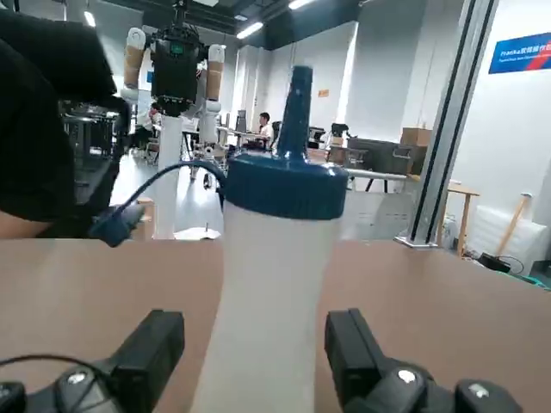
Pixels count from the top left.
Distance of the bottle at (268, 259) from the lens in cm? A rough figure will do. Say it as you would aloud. twelve centimetres
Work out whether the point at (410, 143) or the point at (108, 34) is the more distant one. the point at (108, 34)
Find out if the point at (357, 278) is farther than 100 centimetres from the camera no
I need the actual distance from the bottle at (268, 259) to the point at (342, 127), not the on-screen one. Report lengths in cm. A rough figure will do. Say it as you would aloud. four hundred eighty centimetres
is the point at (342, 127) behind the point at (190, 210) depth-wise yes
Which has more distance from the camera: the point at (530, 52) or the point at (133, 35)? the point at (530, 52)
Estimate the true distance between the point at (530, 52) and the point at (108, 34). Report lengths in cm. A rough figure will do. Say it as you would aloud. six hundred sixty-five centimetres
